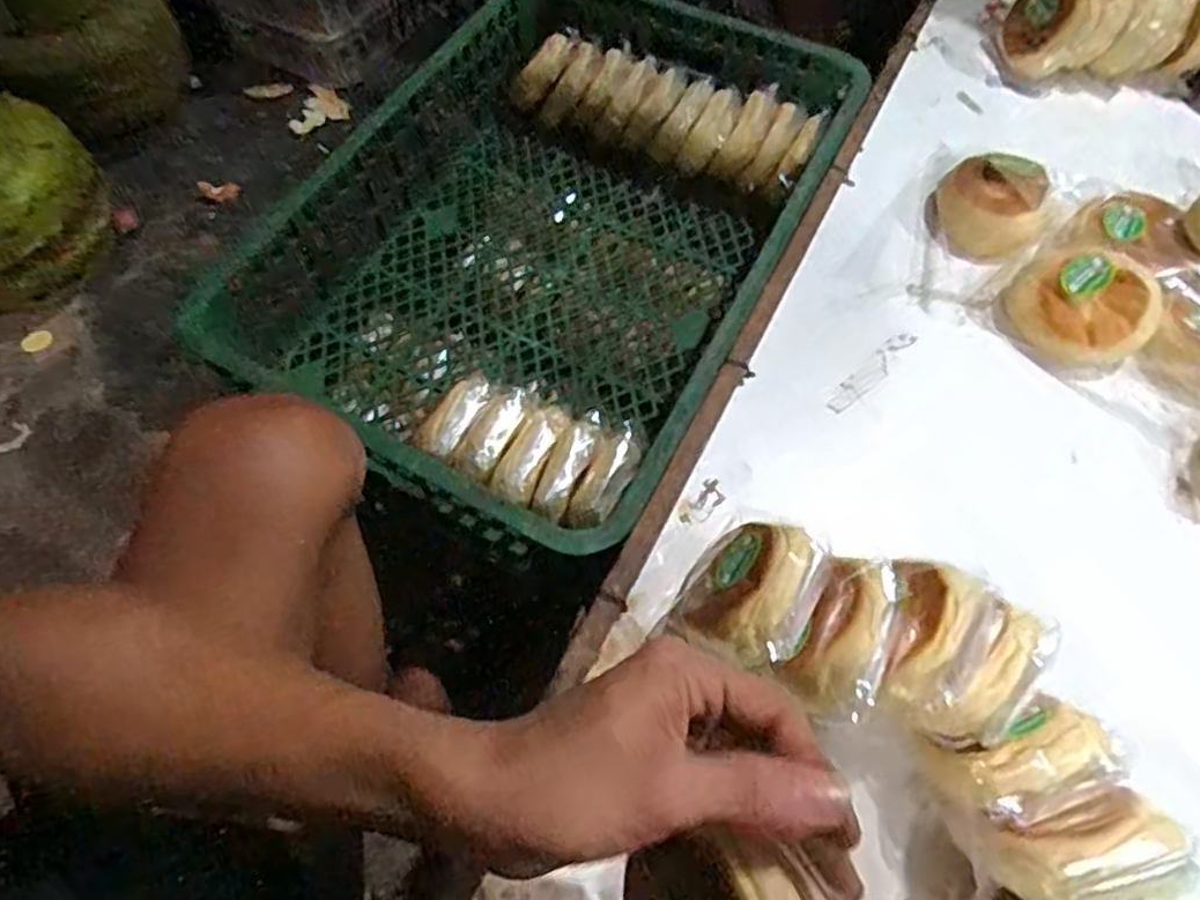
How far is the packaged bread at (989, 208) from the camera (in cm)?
62.8
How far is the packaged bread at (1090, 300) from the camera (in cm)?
56.7
